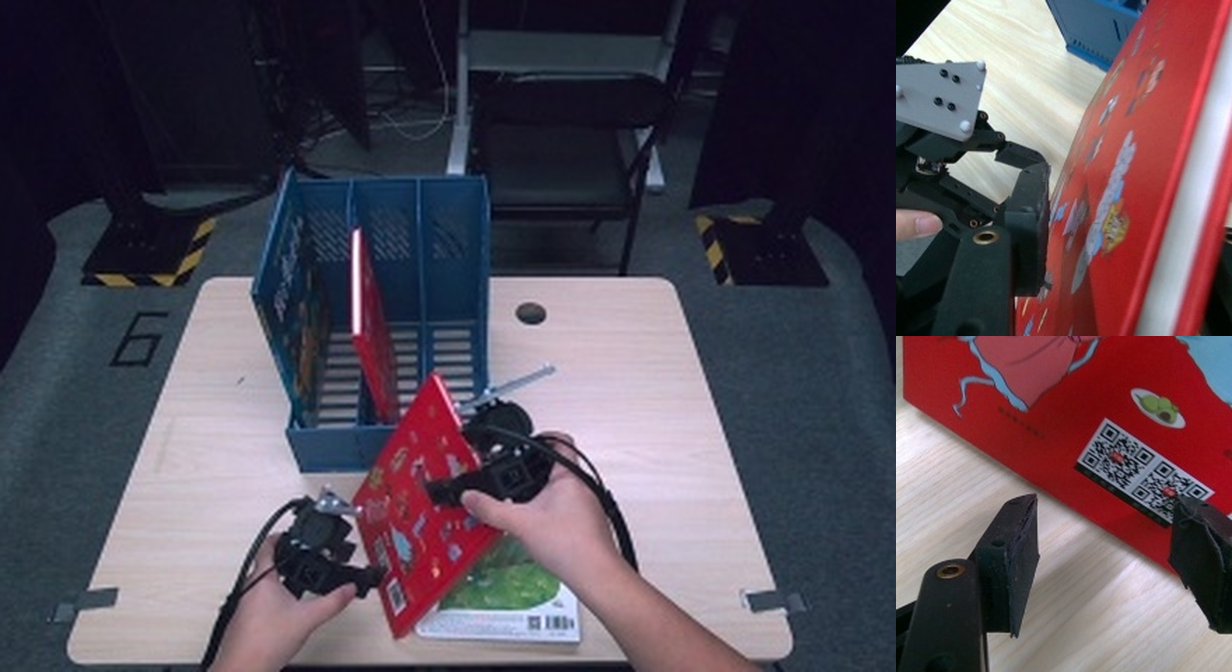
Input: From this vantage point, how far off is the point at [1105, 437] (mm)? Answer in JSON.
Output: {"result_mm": 88}
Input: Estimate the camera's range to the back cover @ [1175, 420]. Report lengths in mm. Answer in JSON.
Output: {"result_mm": 77}
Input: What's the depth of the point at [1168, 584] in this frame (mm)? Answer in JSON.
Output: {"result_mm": 133}
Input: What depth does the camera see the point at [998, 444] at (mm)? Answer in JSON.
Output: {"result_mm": 107}
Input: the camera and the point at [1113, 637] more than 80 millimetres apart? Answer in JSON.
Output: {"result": true}
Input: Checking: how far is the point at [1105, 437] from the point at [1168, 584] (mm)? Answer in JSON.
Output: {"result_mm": 79}
